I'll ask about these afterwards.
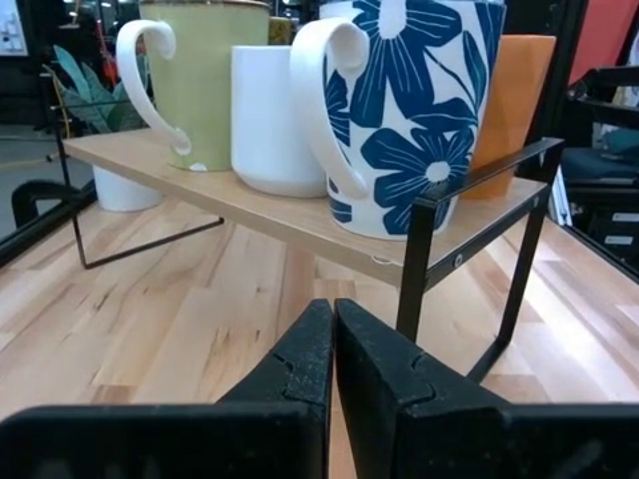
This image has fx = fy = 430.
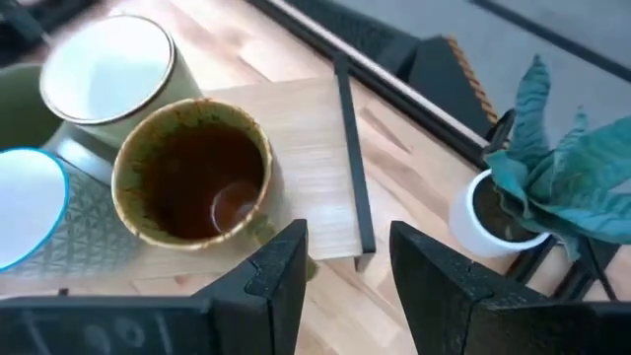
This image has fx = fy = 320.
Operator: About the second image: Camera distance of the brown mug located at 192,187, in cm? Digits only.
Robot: 26.3
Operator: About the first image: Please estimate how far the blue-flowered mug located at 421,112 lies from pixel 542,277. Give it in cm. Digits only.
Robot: 40.4
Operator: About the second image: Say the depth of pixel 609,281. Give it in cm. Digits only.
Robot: 38.5
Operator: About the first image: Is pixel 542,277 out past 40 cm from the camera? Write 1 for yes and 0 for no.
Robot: 1
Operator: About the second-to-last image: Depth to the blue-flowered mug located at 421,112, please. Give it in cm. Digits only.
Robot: 19.7
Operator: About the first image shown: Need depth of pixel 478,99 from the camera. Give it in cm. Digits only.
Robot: 20.1
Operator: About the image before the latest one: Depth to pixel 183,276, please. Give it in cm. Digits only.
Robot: 49.0
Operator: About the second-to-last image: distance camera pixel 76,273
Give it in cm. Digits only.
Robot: 48.3
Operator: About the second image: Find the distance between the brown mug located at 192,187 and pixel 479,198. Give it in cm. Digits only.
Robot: 31.7
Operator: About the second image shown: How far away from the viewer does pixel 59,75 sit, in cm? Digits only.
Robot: 21.4
